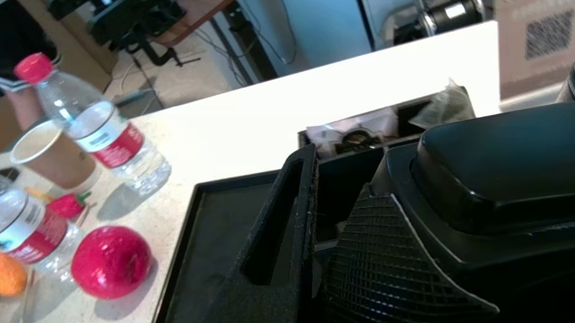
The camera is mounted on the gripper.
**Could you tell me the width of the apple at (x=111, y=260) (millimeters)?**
Close to 78 mm.

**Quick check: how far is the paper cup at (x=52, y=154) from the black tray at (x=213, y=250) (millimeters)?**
Best guess: 298 mm.

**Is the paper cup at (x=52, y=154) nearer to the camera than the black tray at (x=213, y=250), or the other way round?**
Going with the black tray.

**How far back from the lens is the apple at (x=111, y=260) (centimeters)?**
It's roughly 42.6 cm from the lens.

